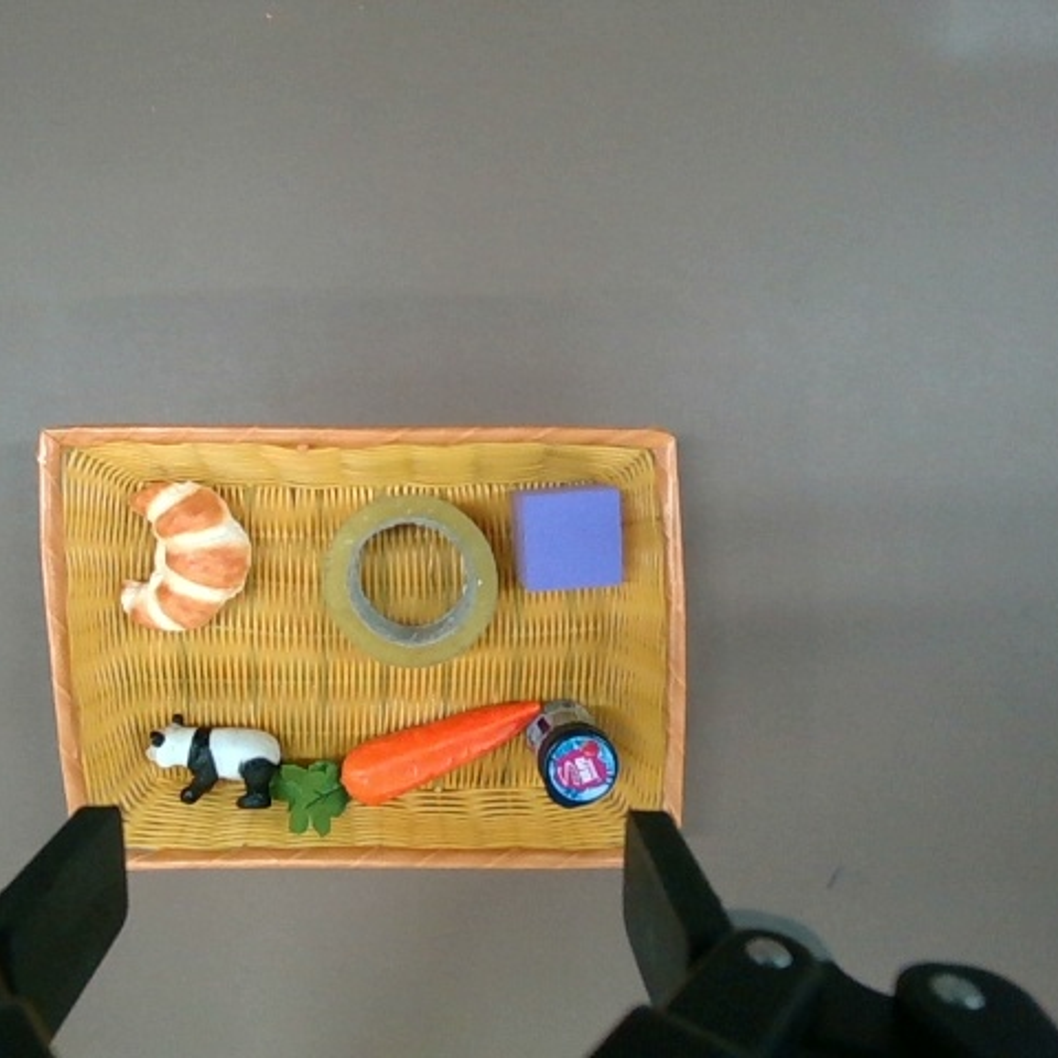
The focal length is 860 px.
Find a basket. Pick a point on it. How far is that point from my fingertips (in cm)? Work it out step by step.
Where the fingertips would meet: pixel (374, 861), depth ≈ 16.4 cm
Basket: pixel (272, 666), depth ≈ 59.7 cm
Forward = object depth - fingertip depth = 59.7 - 16.4 = 43.3 cm
Right of the fingertips ≈ -9.8 cm
Down from the fingertips ≈ 2.7 cm
Total distance = sqrt(forward^2 + right^2 + down^2) = sqrt(43.3^2 + (-9.8)^2 + 2.7^2) = 44.5 cm
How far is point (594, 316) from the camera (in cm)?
58.3
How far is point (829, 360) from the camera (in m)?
0.589
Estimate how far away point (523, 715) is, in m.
0.586
